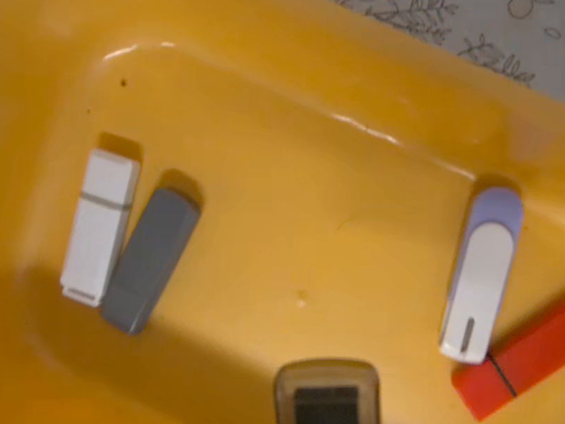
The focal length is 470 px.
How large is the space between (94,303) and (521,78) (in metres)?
0.18

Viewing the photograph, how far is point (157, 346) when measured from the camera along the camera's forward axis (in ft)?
0.64

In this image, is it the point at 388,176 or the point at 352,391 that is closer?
the point at 352,391

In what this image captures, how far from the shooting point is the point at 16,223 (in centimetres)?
19.7

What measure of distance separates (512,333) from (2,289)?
0.20 meters

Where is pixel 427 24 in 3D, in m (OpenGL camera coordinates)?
(0.054, 0.065, -0.170)

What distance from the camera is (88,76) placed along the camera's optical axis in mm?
192

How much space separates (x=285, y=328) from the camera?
18.5 centimetres

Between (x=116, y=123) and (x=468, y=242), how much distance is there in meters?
0.14

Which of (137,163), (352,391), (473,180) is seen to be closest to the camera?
(352,391)

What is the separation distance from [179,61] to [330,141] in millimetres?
65

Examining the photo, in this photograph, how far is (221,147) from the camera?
0.606 ft

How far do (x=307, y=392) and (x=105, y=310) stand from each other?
0.13 m

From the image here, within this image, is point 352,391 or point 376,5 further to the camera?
point 376,5

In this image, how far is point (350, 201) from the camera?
0.18 m

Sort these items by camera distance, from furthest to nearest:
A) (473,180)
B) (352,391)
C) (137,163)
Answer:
1. (137,163)
2. (473,180)
3. (352,391)

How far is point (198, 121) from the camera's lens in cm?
18.6

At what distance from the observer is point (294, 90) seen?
0.579ft

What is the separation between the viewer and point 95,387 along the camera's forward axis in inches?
7.74

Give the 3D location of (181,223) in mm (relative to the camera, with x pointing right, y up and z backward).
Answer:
(-37, -4, -182)

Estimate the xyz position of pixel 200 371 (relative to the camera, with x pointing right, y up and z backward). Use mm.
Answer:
(-32, -59, -192)

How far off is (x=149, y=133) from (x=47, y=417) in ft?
0.34

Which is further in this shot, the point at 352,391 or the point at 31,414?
the point at 31,414
